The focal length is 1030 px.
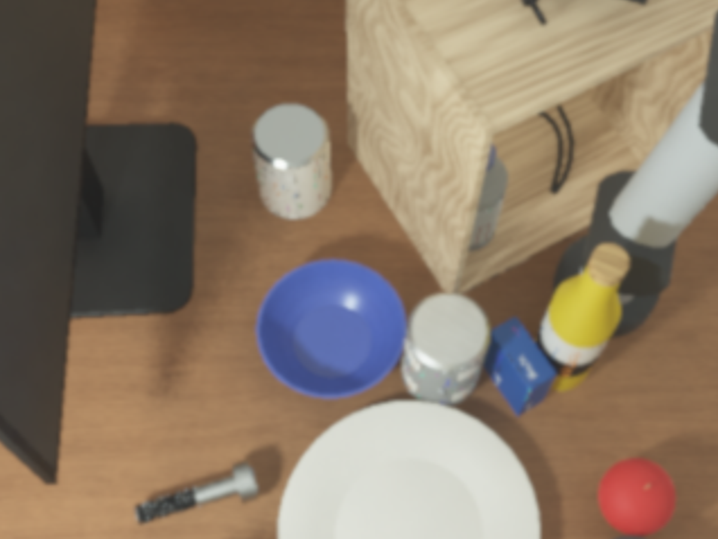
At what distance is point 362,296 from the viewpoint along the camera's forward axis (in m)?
1.019

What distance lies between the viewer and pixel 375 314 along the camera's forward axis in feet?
3.326

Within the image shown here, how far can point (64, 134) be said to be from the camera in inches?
34.75

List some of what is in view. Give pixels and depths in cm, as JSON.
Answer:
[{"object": "bolt", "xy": [202, 495], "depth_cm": 92.3}]

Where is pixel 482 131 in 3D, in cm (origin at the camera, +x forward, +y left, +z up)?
(75.9, -9.2, 10.3)

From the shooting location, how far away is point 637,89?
1035mm

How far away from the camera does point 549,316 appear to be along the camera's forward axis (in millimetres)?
897

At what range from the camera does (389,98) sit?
3.011 ft

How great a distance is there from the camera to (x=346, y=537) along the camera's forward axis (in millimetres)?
930

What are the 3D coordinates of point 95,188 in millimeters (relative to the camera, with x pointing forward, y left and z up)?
(1037, 258, 81)

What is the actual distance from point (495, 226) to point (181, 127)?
1.154ft

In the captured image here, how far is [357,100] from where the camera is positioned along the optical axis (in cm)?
100.8
